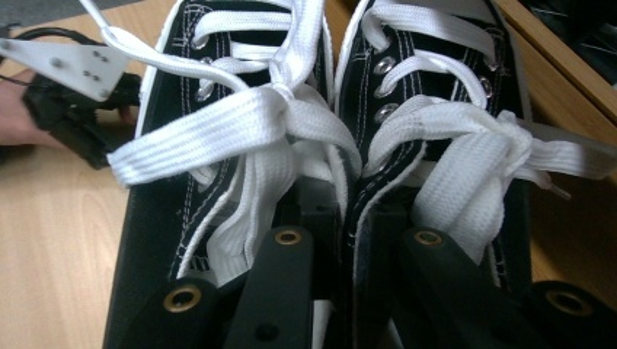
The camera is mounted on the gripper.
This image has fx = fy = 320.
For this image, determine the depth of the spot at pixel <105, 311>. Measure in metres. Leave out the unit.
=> 0.298
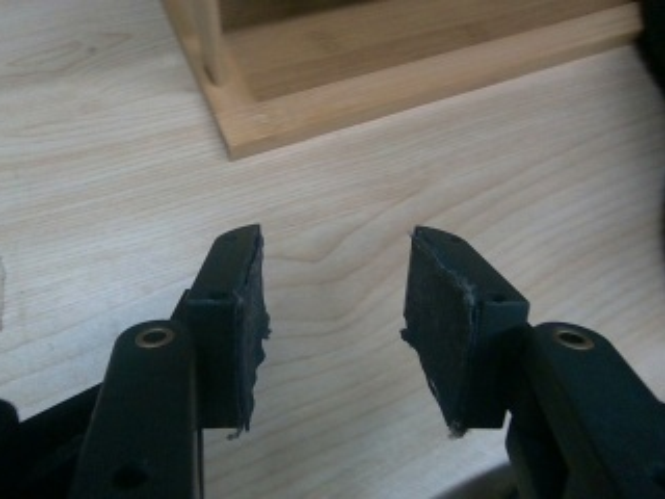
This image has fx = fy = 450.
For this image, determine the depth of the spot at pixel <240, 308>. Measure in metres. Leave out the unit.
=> 0.075
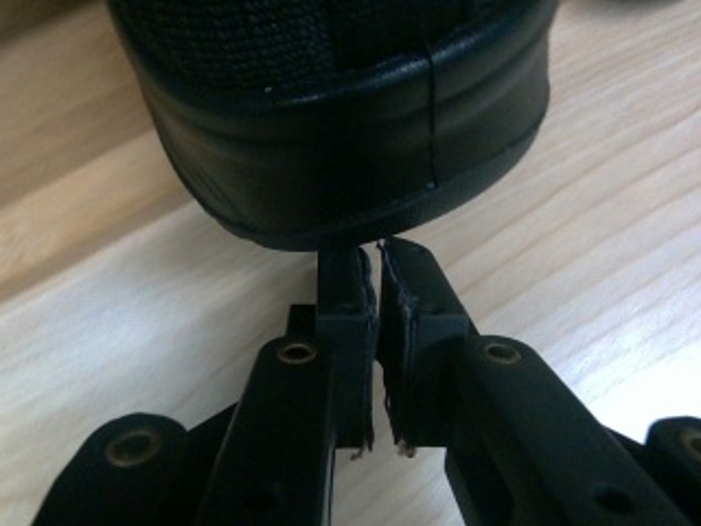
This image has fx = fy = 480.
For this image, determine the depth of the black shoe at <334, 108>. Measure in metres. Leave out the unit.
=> 0.057
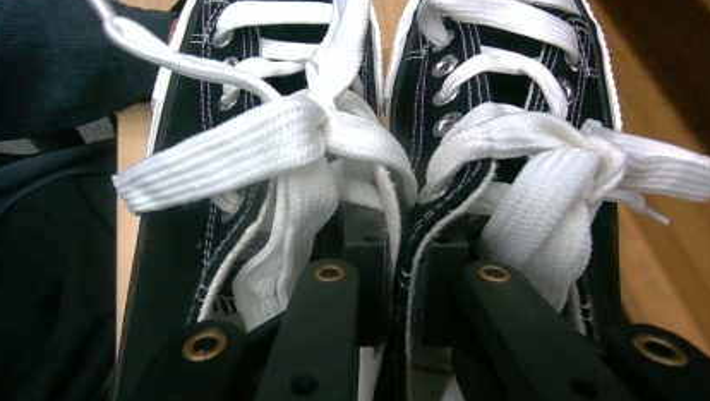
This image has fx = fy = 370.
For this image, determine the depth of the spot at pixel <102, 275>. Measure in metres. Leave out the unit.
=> 0.351
